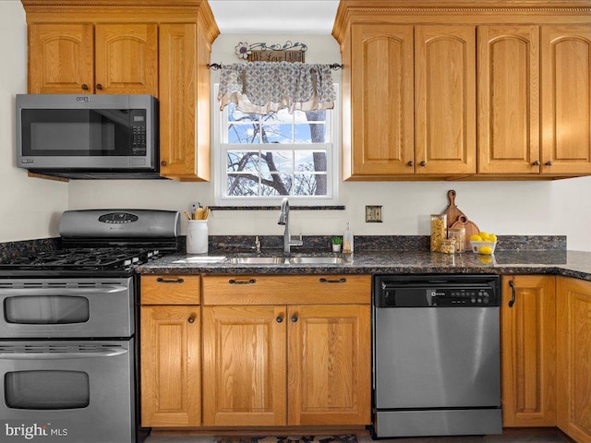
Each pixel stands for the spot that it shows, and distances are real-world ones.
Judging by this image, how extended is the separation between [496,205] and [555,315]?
0.92 meters

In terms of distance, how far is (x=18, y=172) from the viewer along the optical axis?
2.18 metres

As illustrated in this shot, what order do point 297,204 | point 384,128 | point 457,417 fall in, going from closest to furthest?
point 457,417
point 384,128
point 297,204

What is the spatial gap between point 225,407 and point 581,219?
2619 millimetres

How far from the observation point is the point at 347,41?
2324 millimetres

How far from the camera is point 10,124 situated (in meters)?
2.13

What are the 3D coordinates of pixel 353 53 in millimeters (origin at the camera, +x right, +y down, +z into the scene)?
(343, -1002, 2244)

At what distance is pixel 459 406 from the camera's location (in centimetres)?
190

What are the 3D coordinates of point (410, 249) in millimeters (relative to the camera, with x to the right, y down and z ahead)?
(794, 195, 2605)

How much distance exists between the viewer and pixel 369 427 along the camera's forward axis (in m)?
2.00

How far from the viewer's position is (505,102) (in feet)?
7.34

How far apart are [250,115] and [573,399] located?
2491 millimetres

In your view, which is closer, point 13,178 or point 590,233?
point 13,178

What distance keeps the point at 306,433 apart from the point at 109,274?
1.31 meters

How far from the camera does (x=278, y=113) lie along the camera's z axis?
8.92ft

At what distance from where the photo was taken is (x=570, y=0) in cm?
220

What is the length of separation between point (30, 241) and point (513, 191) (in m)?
3.14

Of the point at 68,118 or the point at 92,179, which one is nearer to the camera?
the point at 68,118

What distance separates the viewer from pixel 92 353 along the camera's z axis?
5.96 feet

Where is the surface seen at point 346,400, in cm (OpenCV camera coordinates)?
(26, 91, 193)

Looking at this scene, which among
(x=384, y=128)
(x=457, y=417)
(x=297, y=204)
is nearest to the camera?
(x=457, y=417)

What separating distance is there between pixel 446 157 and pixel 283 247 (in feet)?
3.93
